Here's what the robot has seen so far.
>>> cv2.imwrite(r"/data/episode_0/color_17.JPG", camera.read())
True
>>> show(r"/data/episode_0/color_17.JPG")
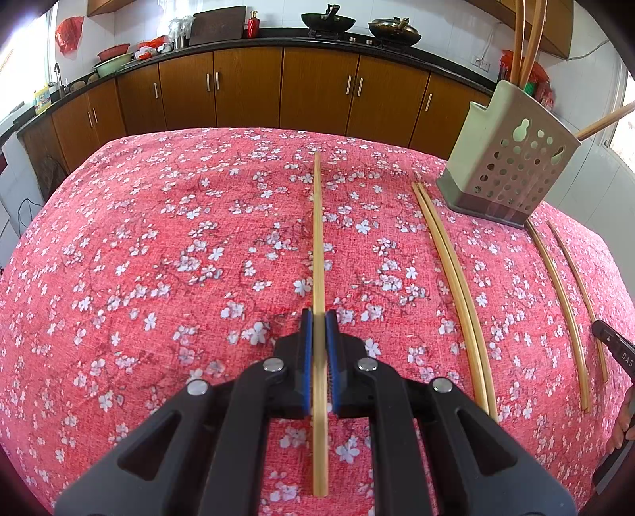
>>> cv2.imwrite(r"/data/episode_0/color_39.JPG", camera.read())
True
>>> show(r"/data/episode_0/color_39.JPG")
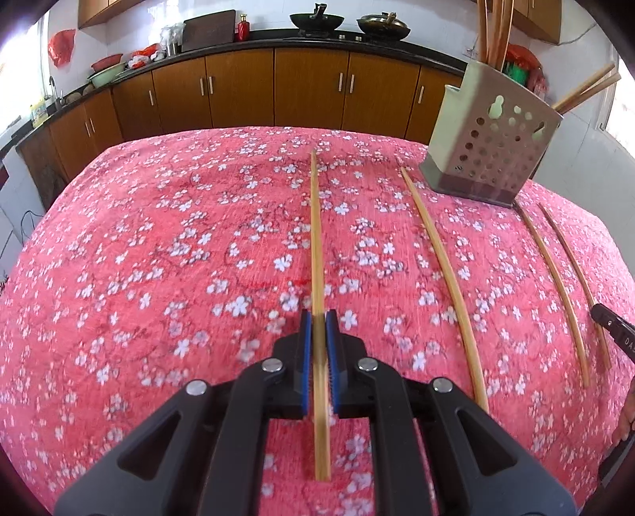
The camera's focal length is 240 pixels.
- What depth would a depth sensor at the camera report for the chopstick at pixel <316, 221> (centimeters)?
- 17.2 cm
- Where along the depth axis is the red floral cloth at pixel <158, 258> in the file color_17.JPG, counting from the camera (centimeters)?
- 13.9 cm
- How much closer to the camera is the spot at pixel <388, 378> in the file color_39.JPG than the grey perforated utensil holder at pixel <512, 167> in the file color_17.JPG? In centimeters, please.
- 9.8 cm
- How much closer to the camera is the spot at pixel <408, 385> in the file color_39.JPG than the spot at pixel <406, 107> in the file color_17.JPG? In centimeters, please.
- 99.9 cm
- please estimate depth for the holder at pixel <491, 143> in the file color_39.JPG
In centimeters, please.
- 17.0 cm
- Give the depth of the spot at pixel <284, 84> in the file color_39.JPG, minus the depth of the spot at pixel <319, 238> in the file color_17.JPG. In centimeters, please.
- 86.7 cm
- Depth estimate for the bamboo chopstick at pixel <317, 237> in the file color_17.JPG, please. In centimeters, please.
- 15.8 cm
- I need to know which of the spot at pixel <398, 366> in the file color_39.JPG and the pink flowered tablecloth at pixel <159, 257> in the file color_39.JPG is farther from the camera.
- the pink flowered tablecloth at pixel <159, 257> in the file color_39.JPG
